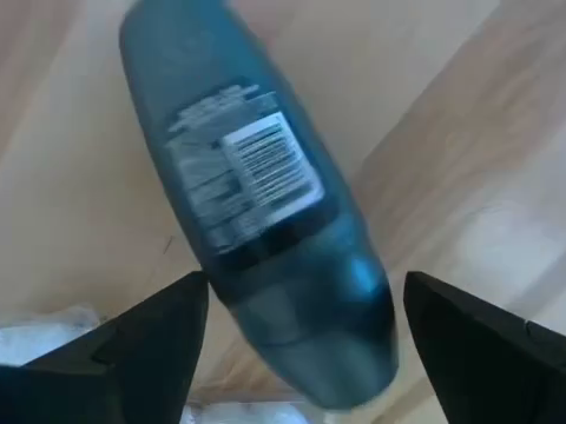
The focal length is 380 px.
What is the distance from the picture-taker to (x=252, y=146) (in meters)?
0.083

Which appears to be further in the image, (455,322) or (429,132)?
(429,132)

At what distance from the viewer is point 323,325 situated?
91 millimetres

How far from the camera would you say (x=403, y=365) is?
16.4 centimetres

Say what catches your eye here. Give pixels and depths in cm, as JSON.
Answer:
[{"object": "dark teal oval bottle", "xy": [252, 212], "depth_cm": 8.4}]

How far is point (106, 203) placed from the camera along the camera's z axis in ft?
0.383

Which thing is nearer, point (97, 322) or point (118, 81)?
point (118, 81)

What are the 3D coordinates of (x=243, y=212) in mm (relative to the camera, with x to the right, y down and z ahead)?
(-9, 0, 84)

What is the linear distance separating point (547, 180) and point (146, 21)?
136mm

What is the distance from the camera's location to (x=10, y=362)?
0.134 m

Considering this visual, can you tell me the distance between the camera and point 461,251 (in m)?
0.142

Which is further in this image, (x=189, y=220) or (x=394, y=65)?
(x=394, y=65)

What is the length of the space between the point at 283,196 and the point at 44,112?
7.3cm

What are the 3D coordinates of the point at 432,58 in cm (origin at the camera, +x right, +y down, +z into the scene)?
(4.3, -4.5, 11.1)

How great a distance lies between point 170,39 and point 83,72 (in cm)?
3.4

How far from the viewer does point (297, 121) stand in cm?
8.7

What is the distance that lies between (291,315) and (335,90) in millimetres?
65

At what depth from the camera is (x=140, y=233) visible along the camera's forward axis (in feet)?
0.402
